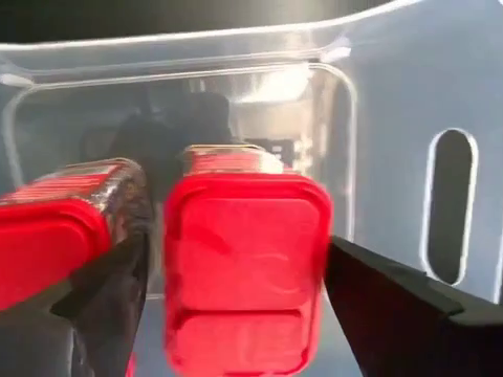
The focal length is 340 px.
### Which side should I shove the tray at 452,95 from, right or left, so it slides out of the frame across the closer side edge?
left

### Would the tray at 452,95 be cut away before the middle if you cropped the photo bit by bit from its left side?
no

